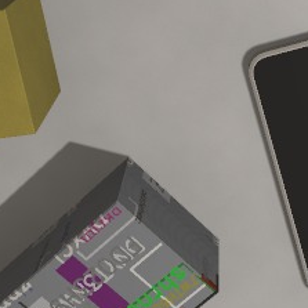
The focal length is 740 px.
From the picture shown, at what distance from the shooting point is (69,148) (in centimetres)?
38.1

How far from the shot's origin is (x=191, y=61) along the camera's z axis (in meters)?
0.36

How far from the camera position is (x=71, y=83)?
14.42 inches

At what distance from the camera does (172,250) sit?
1.134 feet
